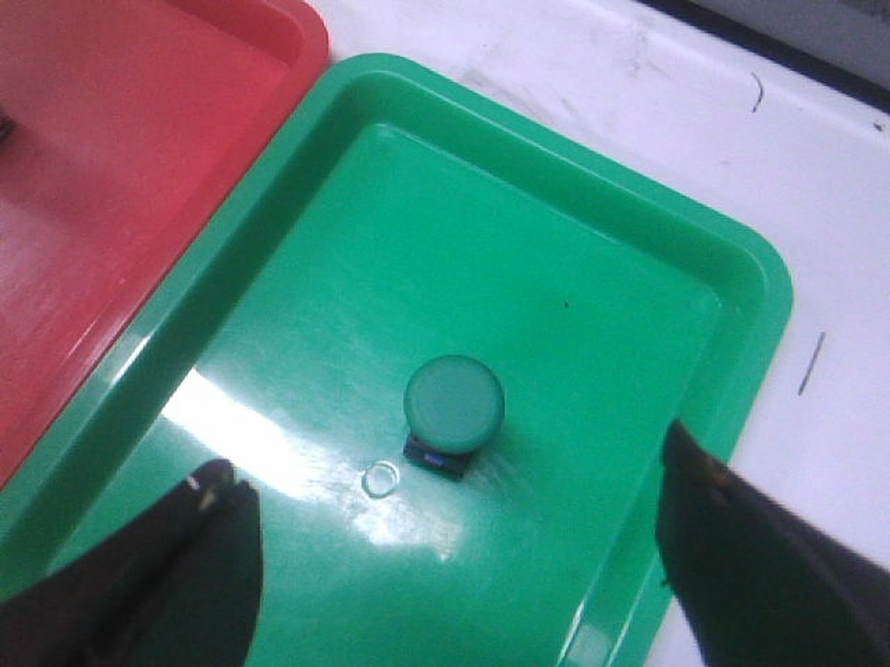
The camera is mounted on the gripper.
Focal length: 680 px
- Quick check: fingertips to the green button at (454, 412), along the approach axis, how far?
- 12.6 cm from the fingertips.
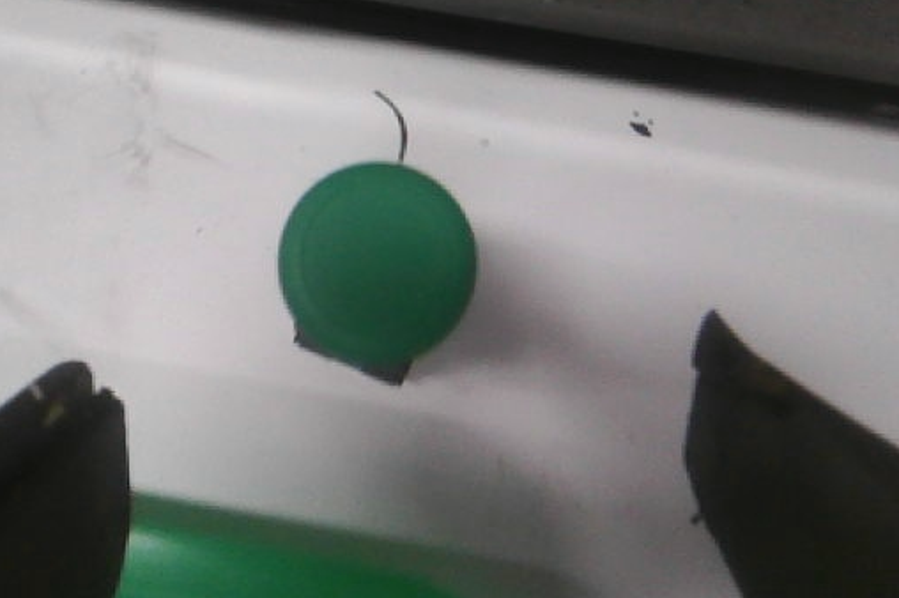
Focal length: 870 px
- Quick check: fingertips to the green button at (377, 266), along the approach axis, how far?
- 5.3 cm from the fingertips.
